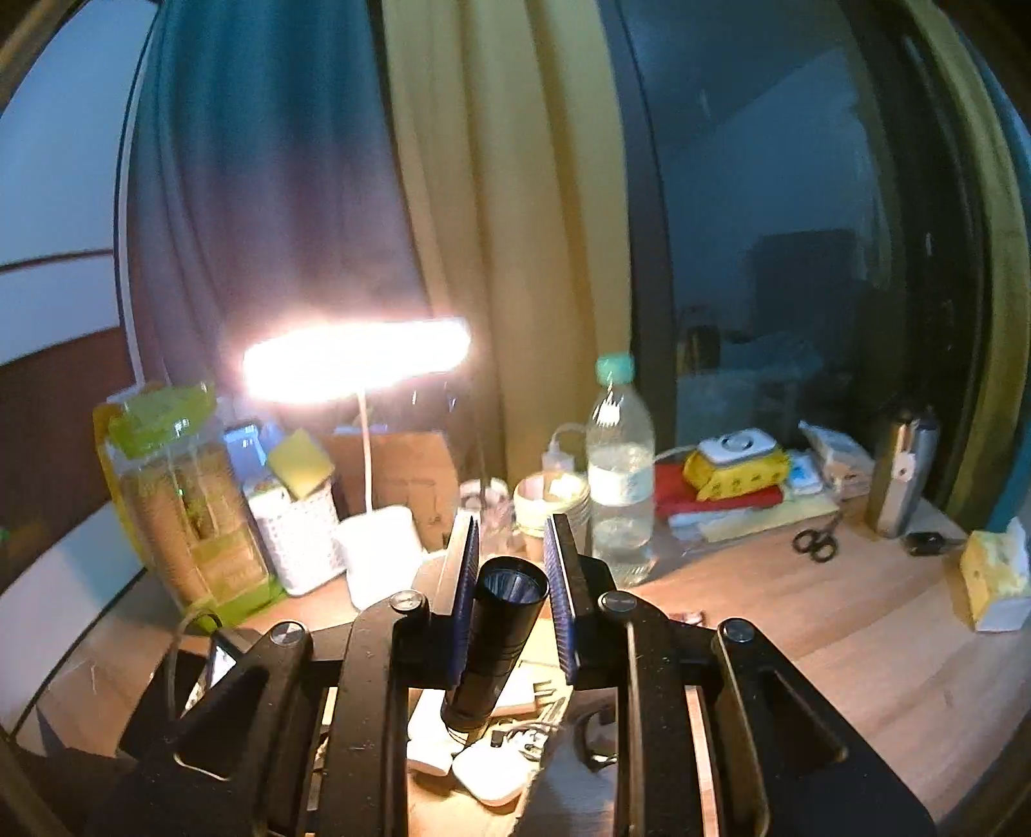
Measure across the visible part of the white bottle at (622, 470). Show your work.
True size ≈ 6.0 cm
Edges: (587, 470), (653, 470)
Size in the image = 653 − 587 = 66 px
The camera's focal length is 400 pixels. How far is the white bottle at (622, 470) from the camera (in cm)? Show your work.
Distance from the camera = focal length × true size ÷ size in the image = 400 × 6.0 ÷ 66 = 36.4 cm
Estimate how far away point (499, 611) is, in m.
0.10
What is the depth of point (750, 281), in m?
0.55
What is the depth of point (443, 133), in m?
0.40
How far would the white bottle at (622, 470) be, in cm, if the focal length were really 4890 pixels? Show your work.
Distance from the camera = focal length × true size ÷ size in the image = 4890 × 6.0 ÷ 66 = 444.5 cm
